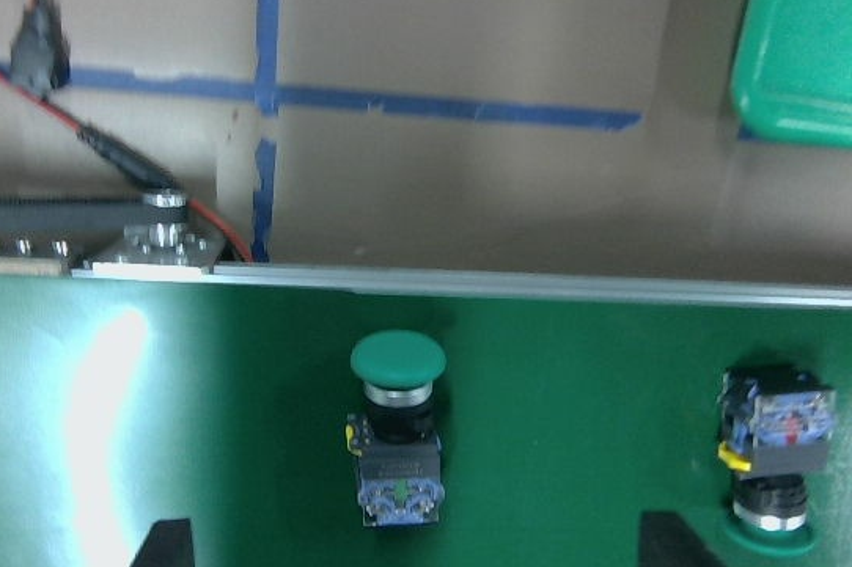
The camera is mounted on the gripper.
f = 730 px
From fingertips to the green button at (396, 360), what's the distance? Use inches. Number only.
5.7
